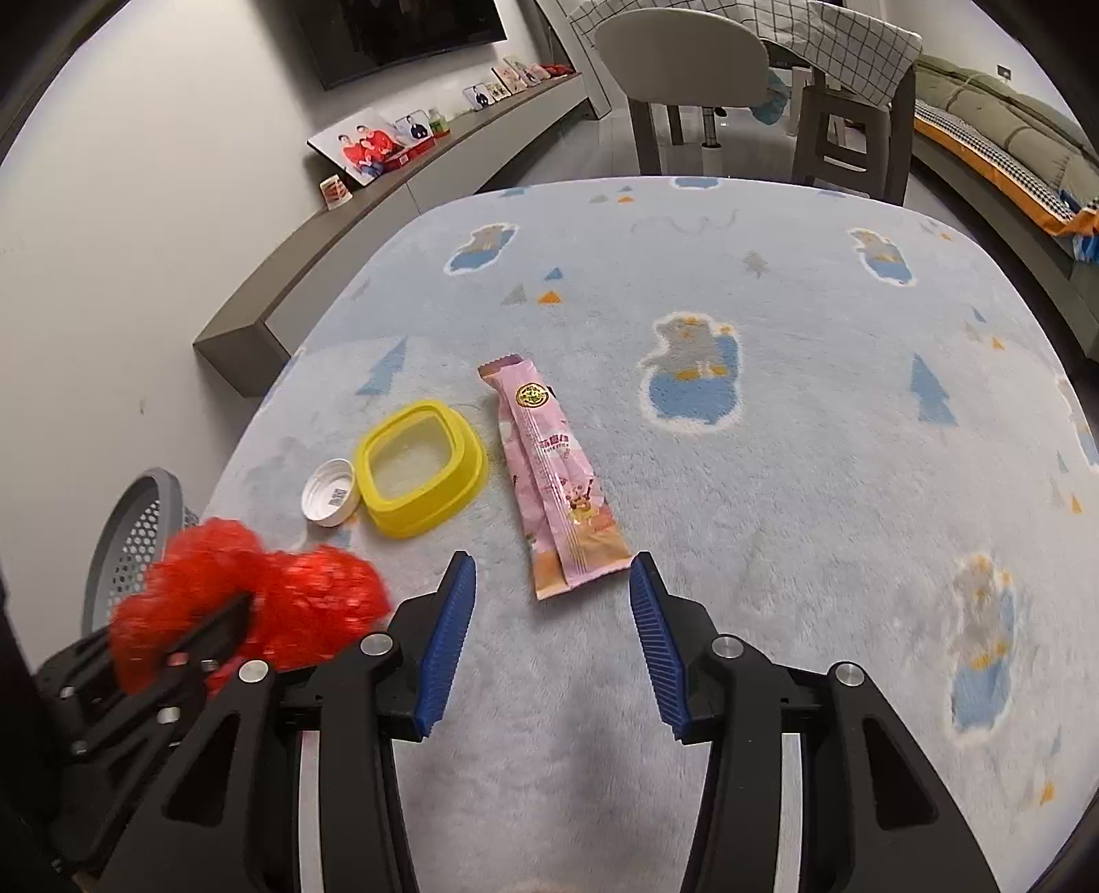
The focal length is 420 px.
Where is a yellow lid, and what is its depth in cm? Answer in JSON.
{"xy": [402, 513], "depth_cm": 19.0}
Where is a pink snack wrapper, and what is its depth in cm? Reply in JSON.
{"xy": [570, 528], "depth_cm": 16.7}
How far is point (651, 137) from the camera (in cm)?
83.9
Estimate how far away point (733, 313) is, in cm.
22.9
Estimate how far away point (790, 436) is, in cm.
17.9
